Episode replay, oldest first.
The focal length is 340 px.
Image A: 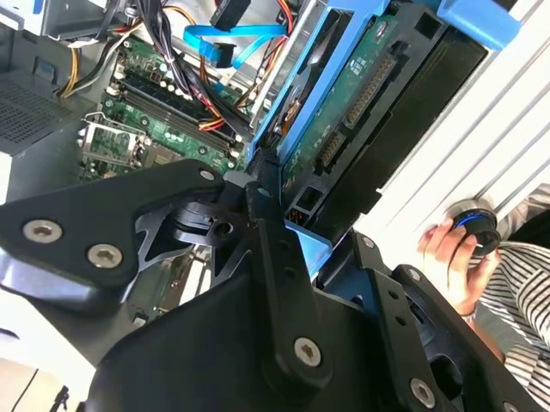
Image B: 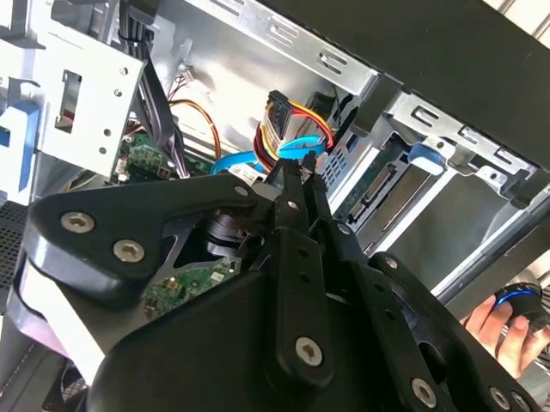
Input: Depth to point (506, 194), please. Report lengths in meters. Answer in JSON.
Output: {"value_m": 0.172}
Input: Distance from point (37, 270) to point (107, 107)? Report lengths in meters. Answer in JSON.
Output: {"value_m": 0.104}
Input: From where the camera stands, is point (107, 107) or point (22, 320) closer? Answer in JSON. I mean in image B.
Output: {"value": "point (22, 320)"}
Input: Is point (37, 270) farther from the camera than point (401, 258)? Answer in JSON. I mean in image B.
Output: {"value": false}
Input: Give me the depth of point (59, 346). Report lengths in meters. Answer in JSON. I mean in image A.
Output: {"value_m": 0.061}
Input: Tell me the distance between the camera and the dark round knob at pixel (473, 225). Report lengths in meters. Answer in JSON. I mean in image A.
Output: {"value_m": 0.446}
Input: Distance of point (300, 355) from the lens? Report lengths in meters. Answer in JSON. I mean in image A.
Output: {"value_m": 0.061}
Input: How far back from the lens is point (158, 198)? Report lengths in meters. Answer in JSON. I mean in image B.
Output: {"value_m": 0.089}
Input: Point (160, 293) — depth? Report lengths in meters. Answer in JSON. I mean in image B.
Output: {"value_m": 0.419}
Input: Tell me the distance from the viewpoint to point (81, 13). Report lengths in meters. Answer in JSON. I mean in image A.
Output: {"value_m": 0.259}
